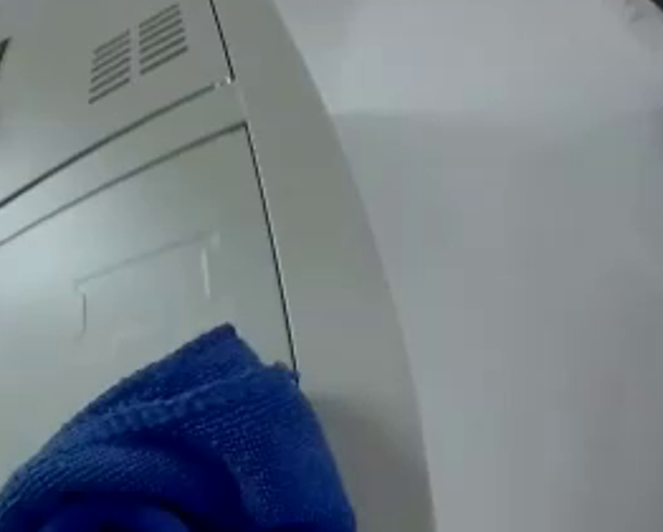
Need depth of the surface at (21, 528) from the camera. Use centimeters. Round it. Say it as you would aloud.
six centimetres
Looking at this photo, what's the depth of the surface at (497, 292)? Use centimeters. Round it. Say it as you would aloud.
fifty-six centimetres
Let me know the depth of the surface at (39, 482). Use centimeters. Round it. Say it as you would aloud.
seven centimetres
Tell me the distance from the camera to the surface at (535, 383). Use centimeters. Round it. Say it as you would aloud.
fifty centimetres
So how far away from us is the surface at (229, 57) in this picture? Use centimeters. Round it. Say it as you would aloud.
eighteen centimetres
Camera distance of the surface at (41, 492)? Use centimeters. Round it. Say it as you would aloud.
seven centimetres
